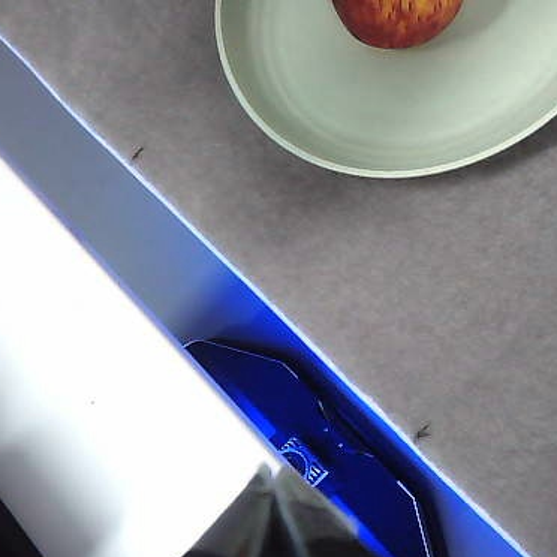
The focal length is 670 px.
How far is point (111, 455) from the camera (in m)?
0.356
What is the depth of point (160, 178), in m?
0.374
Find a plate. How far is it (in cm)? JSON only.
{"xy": [355, 108], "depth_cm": 35.0}
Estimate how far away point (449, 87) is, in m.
0.336
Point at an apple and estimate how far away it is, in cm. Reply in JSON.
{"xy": [381, 23], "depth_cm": 31.3}
